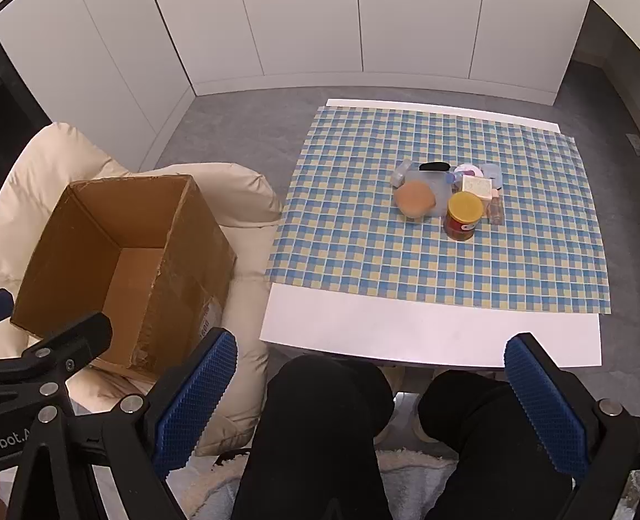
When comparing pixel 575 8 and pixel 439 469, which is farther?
pixel 575 8

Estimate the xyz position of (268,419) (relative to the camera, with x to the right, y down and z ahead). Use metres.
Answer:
(-0.067, 0.191, 0.376)

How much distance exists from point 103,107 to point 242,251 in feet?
3.110

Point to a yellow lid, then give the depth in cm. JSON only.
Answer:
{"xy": [462, 215], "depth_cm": 46.9}

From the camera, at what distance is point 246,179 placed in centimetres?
57.7

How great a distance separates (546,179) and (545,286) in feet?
0.753

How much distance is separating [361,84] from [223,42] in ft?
2.195

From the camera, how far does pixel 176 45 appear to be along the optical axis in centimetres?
128.5

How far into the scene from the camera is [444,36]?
1.059 meters

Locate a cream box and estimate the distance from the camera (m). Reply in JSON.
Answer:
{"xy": [478, 186], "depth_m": 0.498}

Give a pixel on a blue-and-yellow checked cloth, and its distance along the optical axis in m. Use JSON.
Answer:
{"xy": [439, 243], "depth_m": 0.522}

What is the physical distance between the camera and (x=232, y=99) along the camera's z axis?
4.907ft

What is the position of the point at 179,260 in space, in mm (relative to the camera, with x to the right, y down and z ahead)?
(-185, 2, 420)

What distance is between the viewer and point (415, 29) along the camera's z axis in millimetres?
1064

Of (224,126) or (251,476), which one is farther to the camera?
(224,126)

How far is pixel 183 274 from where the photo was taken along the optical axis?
0.430 metres

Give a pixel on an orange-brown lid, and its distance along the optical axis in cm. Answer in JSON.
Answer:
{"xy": [414, 199], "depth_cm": 51.4}

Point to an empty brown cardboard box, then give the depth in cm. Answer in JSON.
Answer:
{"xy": [130, 260], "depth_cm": 65.0}

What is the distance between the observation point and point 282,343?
497 millimetres

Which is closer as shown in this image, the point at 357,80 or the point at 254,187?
the point at 254,187

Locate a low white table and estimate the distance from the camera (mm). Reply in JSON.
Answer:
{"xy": [423, 337], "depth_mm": 466}

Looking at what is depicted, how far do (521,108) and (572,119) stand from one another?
272mm

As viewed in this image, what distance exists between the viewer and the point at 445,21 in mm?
998
